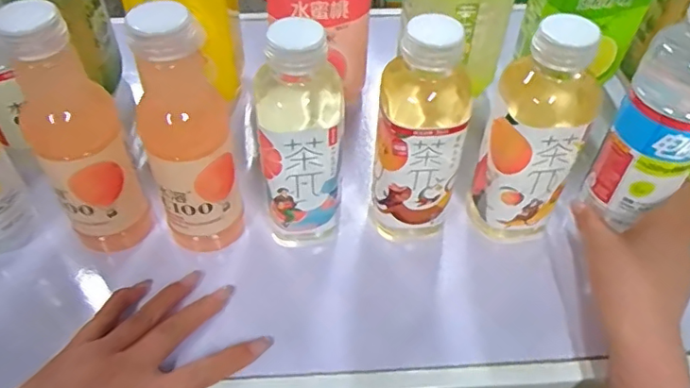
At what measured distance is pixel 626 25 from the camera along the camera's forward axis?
539mm

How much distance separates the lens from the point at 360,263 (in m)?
0.484

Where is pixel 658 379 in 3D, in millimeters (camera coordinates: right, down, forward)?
(191, 114, 343)

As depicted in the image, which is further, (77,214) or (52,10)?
(77,214)

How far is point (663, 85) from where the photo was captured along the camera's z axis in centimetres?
38.4

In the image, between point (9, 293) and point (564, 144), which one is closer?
point (564, 144)

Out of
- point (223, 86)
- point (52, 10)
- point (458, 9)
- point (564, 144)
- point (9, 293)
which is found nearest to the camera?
point (52, 10)

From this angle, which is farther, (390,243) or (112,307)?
(390,243)

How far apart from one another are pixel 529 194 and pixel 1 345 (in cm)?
42.2

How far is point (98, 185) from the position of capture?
0.400 metres

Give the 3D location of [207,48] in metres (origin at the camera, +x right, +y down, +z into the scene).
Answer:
(-0.130, -0.138, 0.517)

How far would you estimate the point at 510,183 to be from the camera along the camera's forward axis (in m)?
0.425

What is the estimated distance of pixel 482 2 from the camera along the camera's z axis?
0.505m

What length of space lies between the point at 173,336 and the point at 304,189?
5.54 inches

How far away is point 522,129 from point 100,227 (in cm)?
32.6

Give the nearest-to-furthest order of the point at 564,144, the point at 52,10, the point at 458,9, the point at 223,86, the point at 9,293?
the point at 52,10
the point at 564,144
the point at 9,293
the point at 458,9
the point at 223,86

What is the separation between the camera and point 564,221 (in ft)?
1.659

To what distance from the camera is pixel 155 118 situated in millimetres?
373

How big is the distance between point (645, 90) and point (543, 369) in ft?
0.686

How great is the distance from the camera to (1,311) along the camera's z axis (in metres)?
0.429

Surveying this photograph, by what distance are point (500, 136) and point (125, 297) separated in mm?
307

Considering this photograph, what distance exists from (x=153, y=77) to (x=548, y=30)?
262 mm

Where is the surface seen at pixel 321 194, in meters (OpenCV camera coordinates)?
(-0.018, 0.001, 0.425)
